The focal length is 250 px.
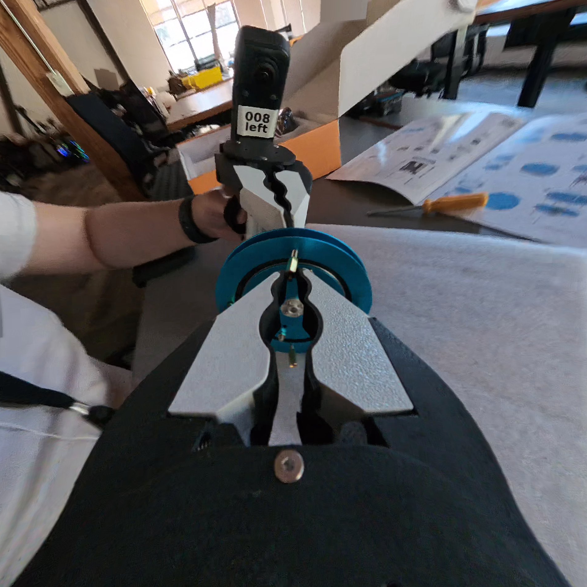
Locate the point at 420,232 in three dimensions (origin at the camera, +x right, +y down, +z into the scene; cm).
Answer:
(15.5, -7.5, 30.4)

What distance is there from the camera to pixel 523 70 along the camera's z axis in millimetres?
2598

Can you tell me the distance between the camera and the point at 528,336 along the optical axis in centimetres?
19.8

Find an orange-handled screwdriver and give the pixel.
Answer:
(455, 202)

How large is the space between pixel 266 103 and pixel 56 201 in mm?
5488

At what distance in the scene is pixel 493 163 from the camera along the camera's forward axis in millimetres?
365

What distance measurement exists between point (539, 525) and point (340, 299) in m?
0.176

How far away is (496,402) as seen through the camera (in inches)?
6.96

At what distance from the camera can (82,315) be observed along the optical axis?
164.2 cm

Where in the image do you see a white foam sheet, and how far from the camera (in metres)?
(462, 317), 0.221 metres

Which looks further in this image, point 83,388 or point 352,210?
point 352,210

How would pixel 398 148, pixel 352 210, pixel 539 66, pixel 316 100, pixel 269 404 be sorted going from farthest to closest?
pixel 539 66
pixel 316 100
pixel 398 148
pixel 352 210
pixel 269 404

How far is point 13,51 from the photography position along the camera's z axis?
5.459 feet

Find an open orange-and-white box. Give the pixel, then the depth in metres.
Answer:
(317, 147), 0.459 metres

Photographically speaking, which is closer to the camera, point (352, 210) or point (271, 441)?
point (271, 441)

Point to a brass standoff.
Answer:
(292,262)

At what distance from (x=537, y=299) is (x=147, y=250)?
0.459m

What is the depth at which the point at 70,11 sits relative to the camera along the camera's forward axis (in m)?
4.551

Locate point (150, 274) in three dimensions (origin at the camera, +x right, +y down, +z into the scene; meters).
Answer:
(-0.225, -0.031, 0.390)

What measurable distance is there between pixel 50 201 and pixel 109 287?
12.502 feet

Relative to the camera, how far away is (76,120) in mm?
1959
